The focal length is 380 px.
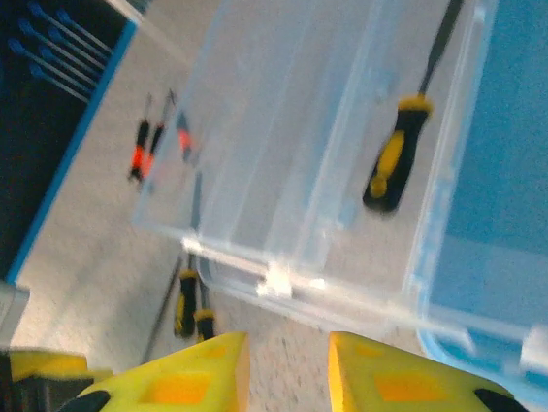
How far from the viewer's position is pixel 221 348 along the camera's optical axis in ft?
0.264

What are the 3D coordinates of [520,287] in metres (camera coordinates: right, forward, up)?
(0.133, 0.200, -0.044)

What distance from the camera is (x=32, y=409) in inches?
9.61

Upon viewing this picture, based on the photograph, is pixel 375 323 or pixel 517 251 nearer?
pixel 517 251

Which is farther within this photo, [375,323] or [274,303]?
[274,303]

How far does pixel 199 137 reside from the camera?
0.437 metres

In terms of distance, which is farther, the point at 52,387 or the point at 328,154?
the point at 52,387

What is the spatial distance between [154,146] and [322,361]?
13.59 inches

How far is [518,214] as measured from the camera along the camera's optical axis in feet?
0.697

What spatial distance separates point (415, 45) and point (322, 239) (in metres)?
0.225

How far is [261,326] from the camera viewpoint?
0.962ft

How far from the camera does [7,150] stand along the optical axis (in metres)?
0.644

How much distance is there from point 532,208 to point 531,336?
0.121 metres

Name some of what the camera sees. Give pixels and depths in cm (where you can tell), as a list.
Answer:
- case (291, 149)
- screwdriver (396, 156): 17.7 cm

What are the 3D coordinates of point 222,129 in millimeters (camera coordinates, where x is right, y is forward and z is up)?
(-56, 415, 83)

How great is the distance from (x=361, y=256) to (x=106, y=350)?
299 mm

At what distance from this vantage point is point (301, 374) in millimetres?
259

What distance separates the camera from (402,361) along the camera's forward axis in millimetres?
72
